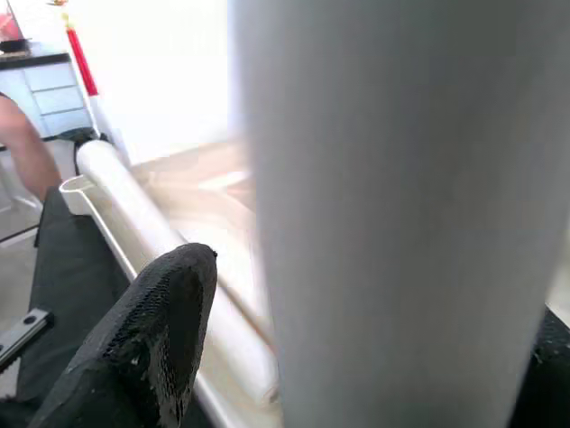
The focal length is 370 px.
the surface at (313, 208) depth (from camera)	0.060 m
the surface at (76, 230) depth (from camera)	0.443 m
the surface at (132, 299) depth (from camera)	0.069 m
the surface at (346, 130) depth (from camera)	0.050 m
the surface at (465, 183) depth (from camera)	0.048 m
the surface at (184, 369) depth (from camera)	0.074 m
